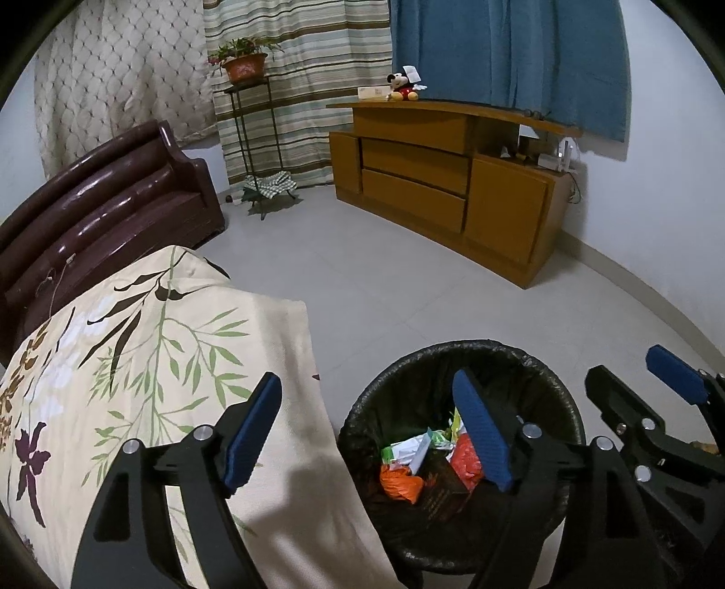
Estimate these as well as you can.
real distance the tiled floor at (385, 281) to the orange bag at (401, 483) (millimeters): 956
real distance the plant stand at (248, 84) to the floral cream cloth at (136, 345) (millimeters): 1841
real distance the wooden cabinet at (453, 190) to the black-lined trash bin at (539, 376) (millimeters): 1016
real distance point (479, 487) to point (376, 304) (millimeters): 848
